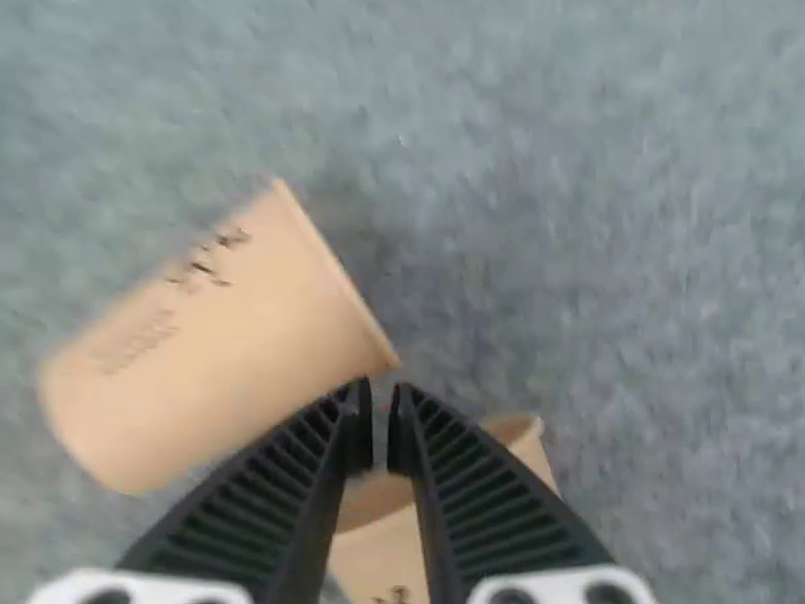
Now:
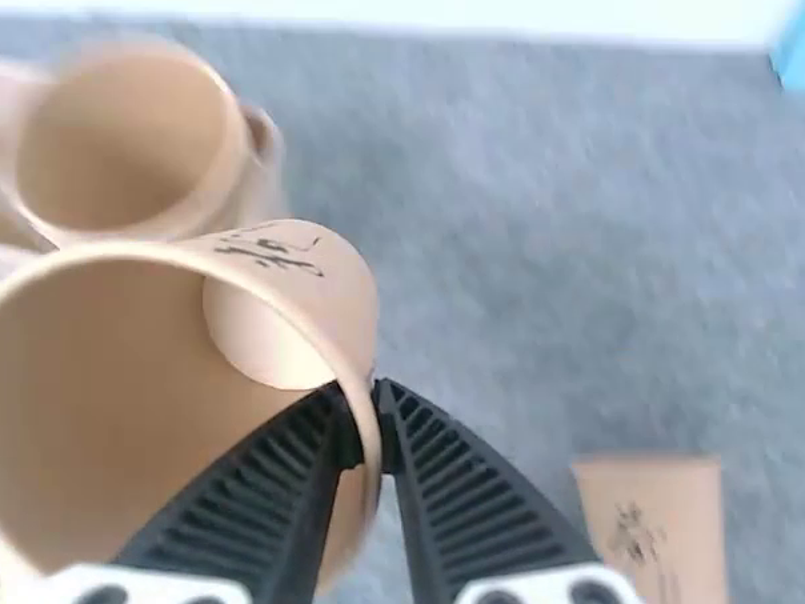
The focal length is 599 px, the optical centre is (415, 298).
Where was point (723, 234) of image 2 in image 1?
[476, 67]
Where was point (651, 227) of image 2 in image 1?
[372, 90]
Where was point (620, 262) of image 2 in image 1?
[341, 155]
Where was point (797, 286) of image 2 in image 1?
[598, 106]
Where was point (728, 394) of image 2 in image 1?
[546, 294]
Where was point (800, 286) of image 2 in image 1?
[602, 105]
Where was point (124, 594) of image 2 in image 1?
on the gripper
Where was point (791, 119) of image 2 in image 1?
out of view
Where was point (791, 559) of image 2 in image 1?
[703, 503]
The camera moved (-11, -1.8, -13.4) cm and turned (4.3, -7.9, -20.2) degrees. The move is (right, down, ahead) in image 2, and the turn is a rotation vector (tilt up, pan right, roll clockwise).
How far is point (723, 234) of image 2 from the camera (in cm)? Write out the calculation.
Same point in image 1: (476, 67)
Lens distortion: small
Without the rotation = (476, 67) rotated by (-4.3, 7.9, 20.2) degrees = (627, 160)
Shift in x = 627 - 723 = -96 px
Pixels from centre = 627 - 415 = 212 px
Depth = (focal length · move right - pixels from centre · move ahead) / shift = (599 · (-11) - 212 · (-13.4)) / (-96) = (-6589 - (-2840.8)) / (-96) = -3748.2 / (-96) = 39.0 cm
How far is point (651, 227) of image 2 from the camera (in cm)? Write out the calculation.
Same point in image 1: (372, 90)
Lens distortion: small
Without the rotation = (372, 90) rotated by (-4.3, 7.9, 20.2) degrees = (519, 149)
Shift in x = 519 - 651 = -132 px
Pixels from centre = 519 - 415 = 104 px
Depth = (focal length · move right - pixels from centre · move ahead) / shift = (599 · (-11) - 104 · (-13.4)) / (-132) = (-6589 - (-1393.6)) / (-132) = -5195.4 / (-132) = 39.4 cm
